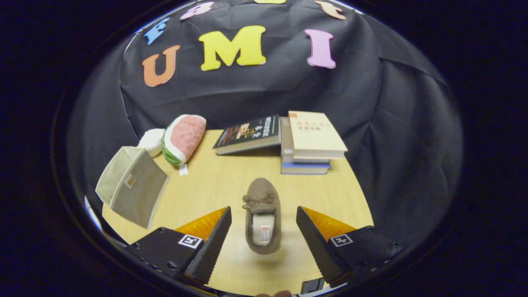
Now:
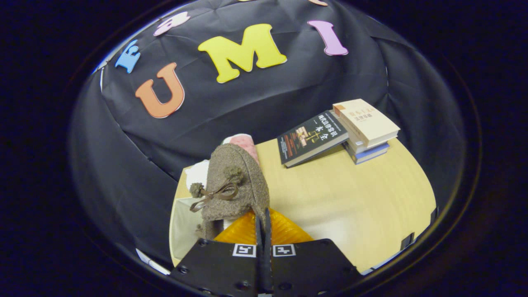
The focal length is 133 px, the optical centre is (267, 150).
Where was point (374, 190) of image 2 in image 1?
[286, 206]
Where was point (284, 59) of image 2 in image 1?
[263, 61]
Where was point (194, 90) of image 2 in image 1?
[182, 71]
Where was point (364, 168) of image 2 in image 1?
[287, 181]
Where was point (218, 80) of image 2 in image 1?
[202, 67]
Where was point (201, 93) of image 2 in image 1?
[186, 74]
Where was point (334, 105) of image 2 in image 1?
[289, 112]
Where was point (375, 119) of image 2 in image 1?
[321, 133]
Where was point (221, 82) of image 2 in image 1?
[204, 69]
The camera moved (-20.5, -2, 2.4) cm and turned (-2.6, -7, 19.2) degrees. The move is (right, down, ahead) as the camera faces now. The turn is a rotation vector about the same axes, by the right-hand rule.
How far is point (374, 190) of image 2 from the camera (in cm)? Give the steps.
Match in image 1: (286, 206)
Lens distortion: too large to triangulate
Depth ≈ 30.6 cm
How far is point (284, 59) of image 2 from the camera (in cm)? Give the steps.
Match in image 1: (263, 61)
Lens distortion: too large to triangulate
Depth ≈ 47.4 cm
